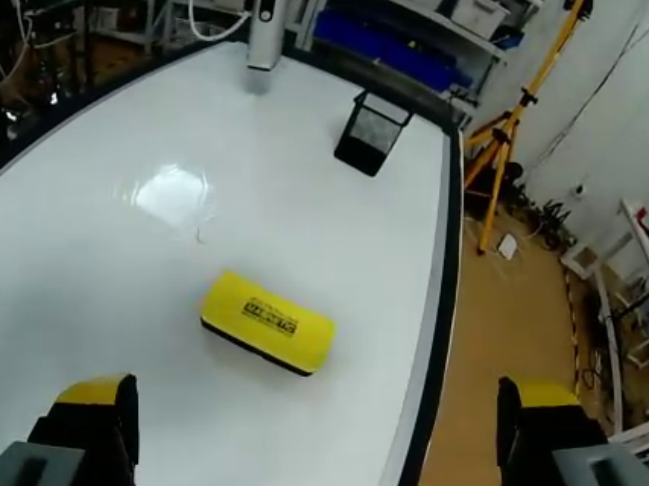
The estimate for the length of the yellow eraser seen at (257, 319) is 109 millimeters.
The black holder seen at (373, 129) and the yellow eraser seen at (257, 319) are 303 millimeters apart.
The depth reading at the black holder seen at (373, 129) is 421 millimeters.
